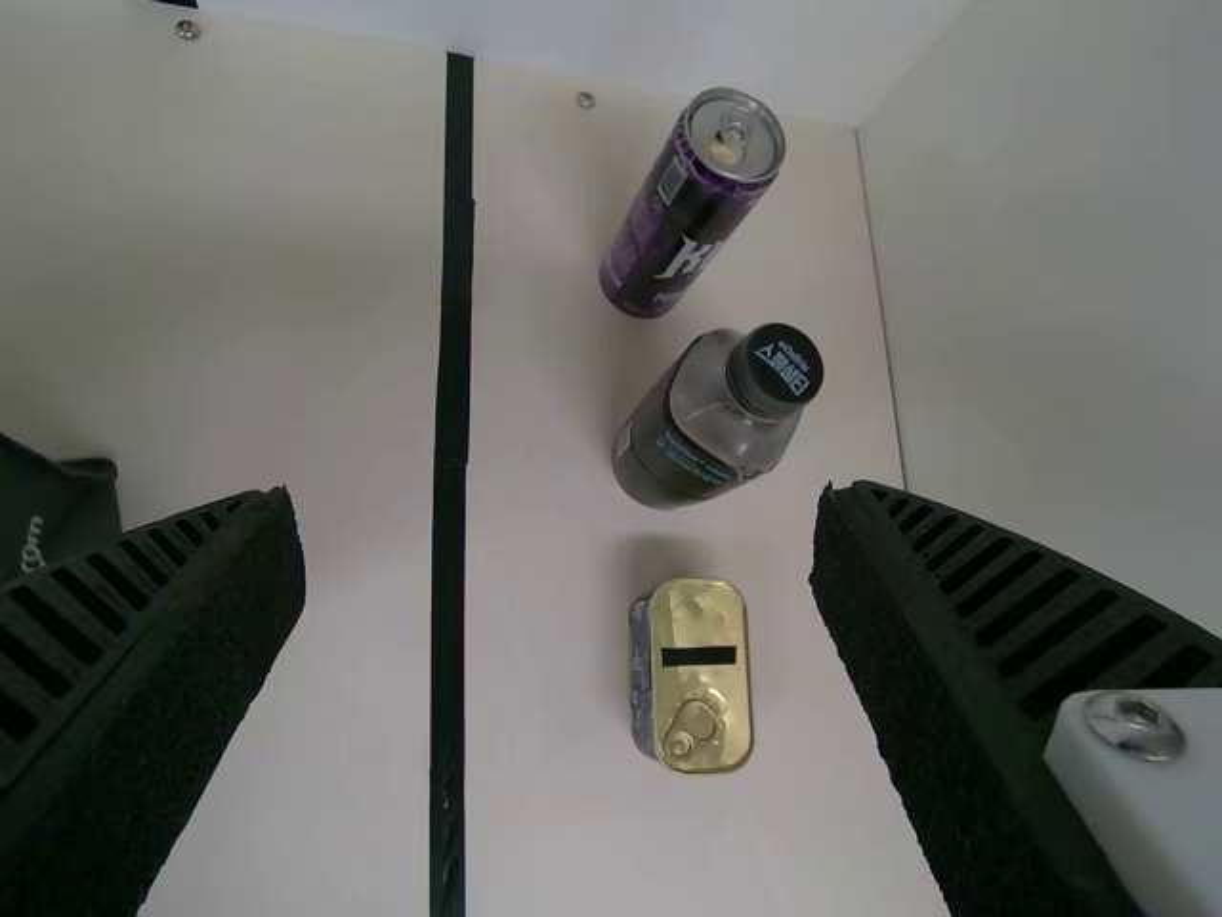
If tape were laid horizontally from the left edge of the picture, which would it reach using less tape, the bottle seen at (715, 425) or the black strip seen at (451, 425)?
the black strip
Would you be wrong to say the bag seen at (58, 505) is in neither the centre nor the right of the picture?
no
Which side of the bag seen at (58, 505) do I nudge, right or left, so it ends up farther from the middle of the image?
right
Numbering the items starting from the image's left edge, which gets number 1, the bottle seen at (715, 425) or the black strip?
the black strip
